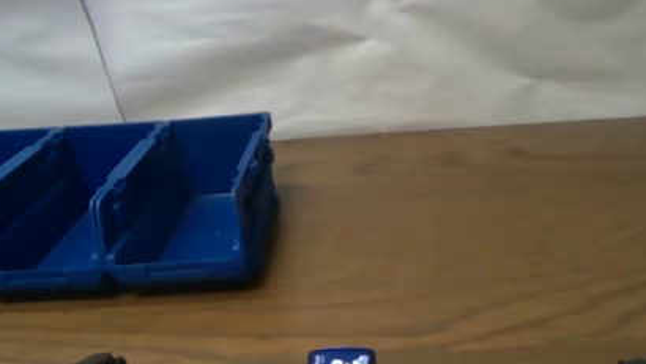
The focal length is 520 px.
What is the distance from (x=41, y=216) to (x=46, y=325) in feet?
0.342

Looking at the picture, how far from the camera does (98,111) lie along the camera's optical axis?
615mm

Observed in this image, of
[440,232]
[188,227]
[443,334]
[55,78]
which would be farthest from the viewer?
[55,78]

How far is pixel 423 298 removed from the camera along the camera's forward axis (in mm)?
349

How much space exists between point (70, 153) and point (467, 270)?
359mm

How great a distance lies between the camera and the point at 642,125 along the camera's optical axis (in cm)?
54.5

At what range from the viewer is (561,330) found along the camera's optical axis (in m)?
0.306

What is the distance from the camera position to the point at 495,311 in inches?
12.94

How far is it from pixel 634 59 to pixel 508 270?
329mm

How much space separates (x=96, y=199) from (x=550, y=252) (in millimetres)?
325

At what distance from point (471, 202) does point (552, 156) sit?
0.125 meters

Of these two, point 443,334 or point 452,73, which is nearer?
point 443,334

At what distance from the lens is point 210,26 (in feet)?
1.825

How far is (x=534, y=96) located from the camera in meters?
0.557

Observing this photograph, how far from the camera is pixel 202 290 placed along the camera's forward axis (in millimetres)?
386

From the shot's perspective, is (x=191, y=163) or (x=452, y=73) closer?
(x=191, y=163)

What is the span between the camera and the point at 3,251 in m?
0.401

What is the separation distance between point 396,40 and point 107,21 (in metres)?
0.302

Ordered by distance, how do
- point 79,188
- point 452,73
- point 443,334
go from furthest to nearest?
point 452,73
point 79,188
point 443,334

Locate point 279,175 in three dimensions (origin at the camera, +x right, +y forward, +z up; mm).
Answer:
(-42, 531, 6)

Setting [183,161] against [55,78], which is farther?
[55,78]

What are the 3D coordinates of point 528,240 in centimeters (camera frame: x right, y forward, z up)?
(16.2, 39.0, -4.6)

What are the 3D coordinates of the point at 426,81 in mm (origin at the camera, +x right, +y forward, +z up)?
(114, 559, 110)
